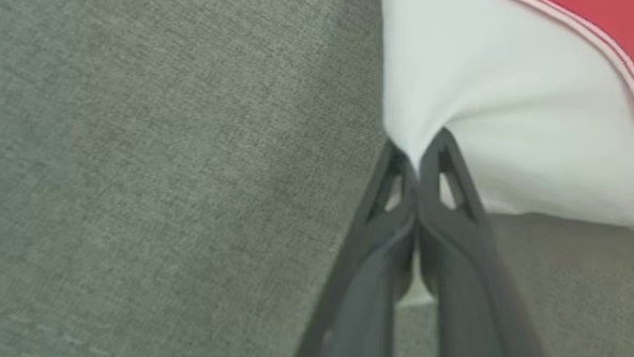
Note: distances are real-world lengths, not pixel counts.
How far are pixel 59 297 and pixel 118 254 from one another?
15 mm

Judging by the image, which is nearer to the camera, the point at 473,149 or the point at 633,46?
the point at 473,149

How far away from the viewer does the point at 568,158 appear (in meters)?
0.16

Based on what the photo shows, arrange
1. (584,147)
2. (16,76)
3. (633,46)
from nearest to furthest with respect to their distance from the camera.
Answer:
(16,76) < (584,147) < (633,46)

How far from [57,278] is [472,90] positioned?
11.6cm

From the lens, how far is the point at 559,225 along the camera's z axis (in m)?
0.18

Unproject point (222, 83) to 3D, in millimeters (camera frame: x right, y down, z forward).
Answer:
(-26, -27, 150)

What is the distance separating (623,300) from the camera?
184mm

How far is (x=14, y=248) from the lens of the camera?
0.13 meters

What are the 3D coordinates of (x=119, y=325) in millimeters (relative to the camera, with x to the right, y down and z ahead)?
(-47, 35, 138)

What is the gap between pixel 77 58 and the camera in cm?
14.2

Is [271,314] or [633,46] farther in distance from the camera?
[633,46]

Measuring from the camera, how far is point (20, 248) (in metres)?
0.13

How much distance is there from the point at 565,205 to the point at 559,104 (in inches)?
1.34

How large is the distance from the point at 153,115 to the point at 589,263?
15.6 cm

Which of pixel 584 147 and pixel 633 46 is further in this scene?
pixel 633 46

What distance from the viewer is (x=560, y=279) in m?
0.18

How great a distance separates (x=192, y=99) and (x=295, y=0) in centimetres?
4.6

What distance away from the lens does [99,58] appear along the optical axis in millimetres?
144

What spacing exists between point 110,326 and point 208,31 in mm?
81

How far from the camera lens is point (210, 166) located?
148 mm

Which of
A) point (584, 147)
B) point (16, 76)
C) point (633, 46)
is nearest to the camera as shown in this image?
point (16, 76)

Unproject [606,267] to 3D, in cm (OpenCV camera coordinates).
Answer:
(10.9, 3.5, 18.5)
